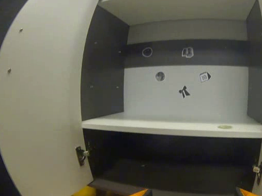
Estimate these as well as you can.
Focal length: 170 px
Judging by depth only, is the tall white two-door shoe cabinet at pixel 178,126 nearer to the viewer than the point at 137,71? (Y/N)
Y
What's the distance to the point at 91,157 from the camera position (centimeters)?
Estimated at 47.8cm.
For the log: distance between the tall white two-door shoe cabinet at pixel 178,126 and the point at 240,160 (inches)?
Straight line: 14.4in.
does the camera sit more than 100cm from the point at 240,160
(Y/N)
N
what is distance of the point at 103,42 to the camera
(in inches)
It's 21.5in away.
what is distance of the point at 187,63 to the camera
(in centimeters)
57.5cm.
